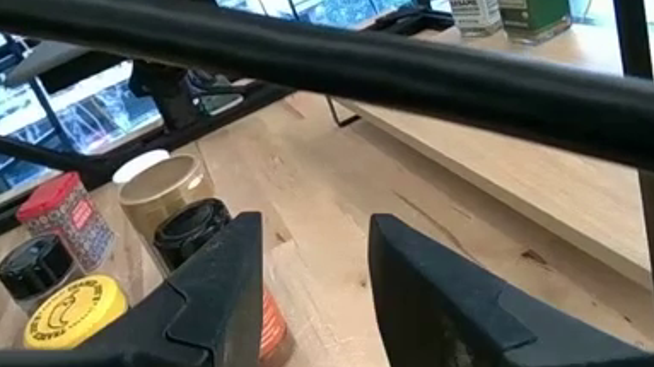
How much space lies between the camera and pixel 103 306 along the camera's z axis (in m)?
0.246

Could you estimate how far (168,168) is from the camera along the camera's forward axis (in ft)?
1.183

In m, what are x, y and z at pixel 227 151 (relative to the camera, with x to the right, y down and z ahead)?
(-0.120, -0.039, 0.656)

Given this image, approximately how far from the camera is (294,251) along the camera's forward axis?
427 millimetres

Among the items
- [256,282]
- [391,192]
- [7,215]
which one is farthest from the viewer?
[7,215]

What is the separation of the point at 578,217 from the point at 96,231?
1.414 feet

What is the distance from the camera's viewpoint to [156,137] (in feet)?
2.468

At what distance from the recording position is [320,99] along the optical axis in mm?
692

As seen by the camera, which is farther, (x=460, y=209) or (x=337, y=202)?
(x=337, y=202)

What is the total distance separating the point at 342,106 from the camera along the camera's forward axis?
2.095ft

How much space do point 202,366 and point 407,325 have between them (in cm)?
4.0

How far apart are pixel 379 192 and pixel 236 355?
0.388m

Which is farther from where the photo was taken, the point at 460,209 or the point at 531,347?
the point at 460,209

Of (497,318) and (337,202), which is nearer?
(497,318)

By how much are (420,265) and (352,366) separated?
9.71 inches

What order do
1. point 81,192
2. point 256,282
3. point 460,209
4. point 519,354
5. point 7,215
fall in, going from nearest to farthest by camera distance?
point 519,354 → point 256,282 → point 460,209 → point 81,192 → point 7,215

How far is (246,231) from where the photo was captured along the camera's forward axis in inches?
3.72

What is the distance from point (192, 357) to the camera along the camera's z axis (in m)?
0.056

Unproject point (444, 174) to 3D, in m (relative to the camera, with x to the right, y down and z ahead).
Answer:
(0.090, -0.008, 0.445)

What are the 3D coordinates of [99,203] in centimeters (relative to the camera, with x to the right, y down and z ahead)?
(-28.0, 2.6, 65.8)

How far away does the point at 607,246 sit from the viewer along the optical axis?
10.38 inches

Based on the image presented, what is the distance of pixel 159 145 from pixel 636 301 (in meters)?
0.585

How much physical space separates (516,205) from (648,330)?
83mm
